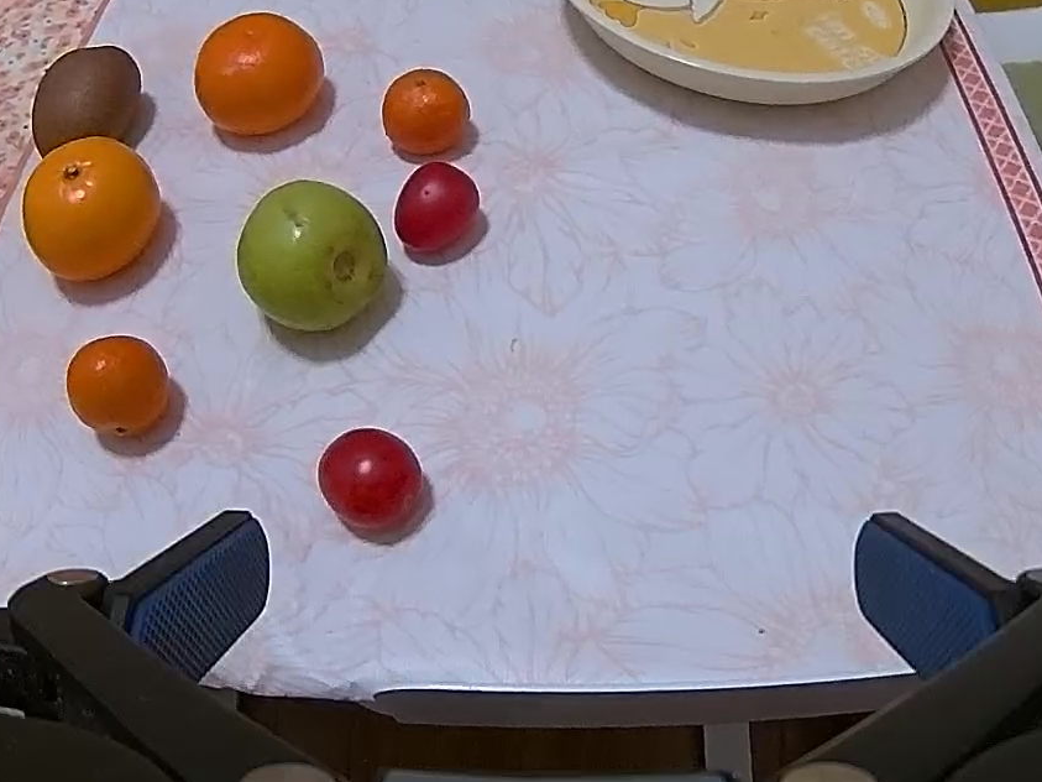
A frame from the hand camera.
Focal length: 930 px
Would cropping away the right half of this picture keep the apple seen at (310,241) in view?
yes
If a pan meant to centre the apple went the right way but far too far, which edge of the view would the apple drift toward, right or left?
right
